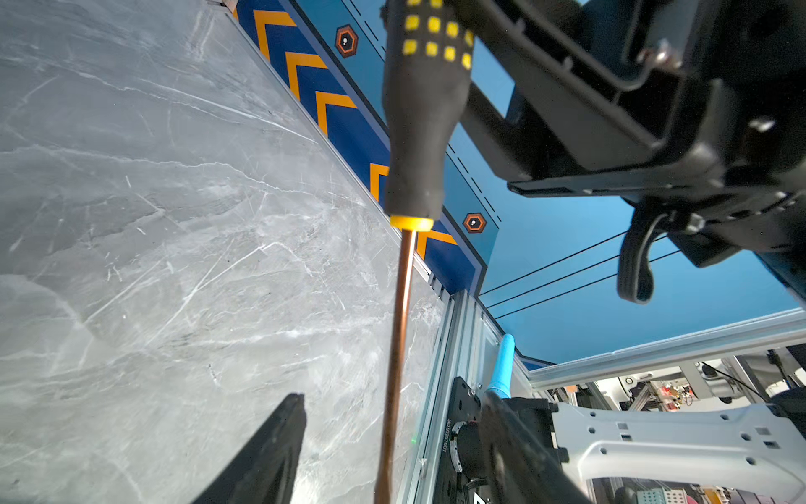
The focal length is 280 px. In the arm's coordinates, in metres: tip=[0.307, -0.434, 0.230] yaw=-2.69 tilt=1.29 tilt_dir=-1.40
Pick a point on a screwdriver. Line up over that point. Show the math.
Screwdriver: at (429, 43)
Where the gripper would land: (189, 464)
Gap right in the image ≈ -0.050 m, ignoring height (the point only appears right of the landing spot because of the viewpoint)
Gap up in the image ≈ 0.062 m
Image right, in the arm's axes = (cos(yaw), sin(yaw)) = (cos(-2.69), sin(-2.69)) = (-0.900, -0.436)
Image up, in the arm's axes = (-sin(yaw), cos(yaw)) = (0.436, -0.900)
Move = gap right · image right + gap up · image up = -0.050 · (-0.900, -0.436) + 0.062 · (0.436, -0.900) = (0.072, -0.034) m
New position = tip + move = (0.307, -0.434) + (0.072, -0.034) = (0.379, -0.468) m
Distance to move = √(0.072² + (-0.034)²) = 0.080 m
Already lined up (within 0.02 m)? 0.080 ≥ 0.02, so no
